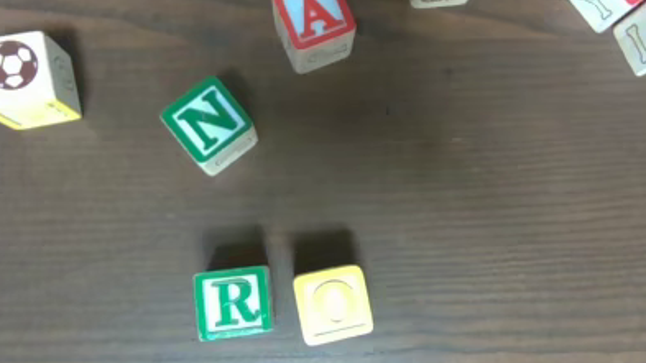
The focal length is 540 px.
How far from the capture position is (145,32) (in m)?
0.27

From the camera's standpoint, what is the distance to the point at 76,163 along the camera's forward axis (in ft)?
0.85

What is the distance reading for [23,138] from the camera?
10.26 inches

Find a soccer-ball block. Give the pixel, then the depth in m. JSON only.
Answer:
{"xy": [28, 79], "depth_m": 0.234}

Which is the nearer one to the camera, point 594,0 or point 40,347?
point 40,347

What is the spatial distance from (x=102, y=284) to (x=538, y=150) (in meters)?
0.22

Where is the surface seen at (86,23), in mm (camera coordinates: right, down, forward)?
(-112, -75, 271)

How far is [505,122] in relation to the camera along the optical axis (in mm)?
272

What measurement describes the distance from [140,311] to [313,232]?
3.46 inches

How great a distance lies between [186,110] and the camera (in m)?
0.23

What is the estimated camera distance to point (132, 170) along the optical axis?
260 millimetres

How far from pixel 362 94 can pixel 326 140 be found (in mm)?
30

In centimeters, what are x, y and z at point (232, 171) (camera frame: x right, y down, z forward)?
(-4.3, -0.4, 26.2)

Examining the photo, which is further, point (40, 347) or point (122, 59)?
point (122, 59)

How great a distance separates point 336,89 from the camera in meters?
0.27

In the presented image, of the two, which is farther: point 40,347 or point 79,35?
point 79,35

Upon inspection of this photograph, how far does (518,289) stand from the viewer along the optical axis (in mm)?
259

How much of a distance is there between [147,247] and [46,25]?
0.12m
